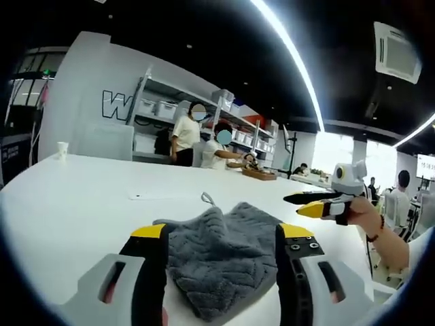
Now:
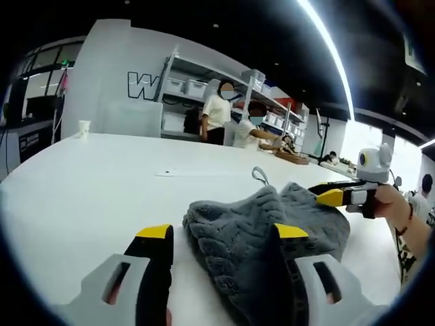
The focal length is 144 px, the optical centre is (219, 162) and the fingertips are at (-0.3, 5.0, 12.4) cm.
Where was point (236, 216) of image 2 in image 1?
[186, 230]
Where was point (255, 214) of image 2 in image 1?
[202, 229]
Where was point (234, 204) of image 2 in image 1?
[186, 222]
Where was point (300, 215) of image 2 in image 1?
[243, 229]
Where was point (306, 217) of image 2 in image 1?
[249, 230]
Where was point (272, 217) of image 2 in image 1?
[212, 231]
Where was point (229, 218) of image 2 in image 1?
[180, 231]
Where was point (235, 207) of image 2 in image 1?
[186, 224]
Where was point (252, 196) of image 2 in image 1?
[200, 215]
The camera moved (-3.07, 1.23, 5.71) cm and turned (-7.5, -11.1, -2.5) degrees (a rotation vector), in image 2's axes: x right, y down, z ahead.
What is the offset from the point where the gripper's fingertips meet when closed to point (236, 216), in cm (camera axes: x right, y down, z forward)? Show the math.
In image 1: (186, 230)
Lens distortion: too large to triangulate
Estimated depth ≈ 14.2 cm
Right of the camera ≈ 1.7 cm
Down from the camera ≈ 5.6 cm
From the fingertips = (right, down, depth) - fingertips = (1.7, 5.6, 14.2) - (-0.3, 5.0, 12.4) = (2.0, 0.6, 1.8) cm
Would closing now pinch that exact spot? no
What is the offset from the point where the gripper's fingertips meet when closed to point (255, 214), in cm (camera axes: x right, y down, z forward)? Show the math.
In image 1: (202, 229)
Lens distortion: too large to triangulate
Estimated depth ≈ 14.4 cm
Right of the camera ≈ 3.9 cm
Down from the camera ≈ 5.6 cm
From the fingertips = (right, down, depth) - fingertips = (3.9, 5.6, 14.4) - (-0.3, 5.0, 12.4) = (4.2, 0.6, 2.0) cm
Would closing now pinch that exact spot? no
